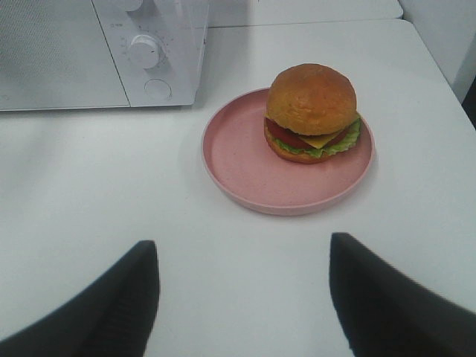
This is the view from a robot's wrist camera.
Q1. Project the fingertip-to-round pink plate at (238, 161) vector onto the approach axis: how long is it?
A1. 342 millimeters

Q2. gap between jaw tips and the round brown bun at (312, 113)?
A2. 312 millimeters

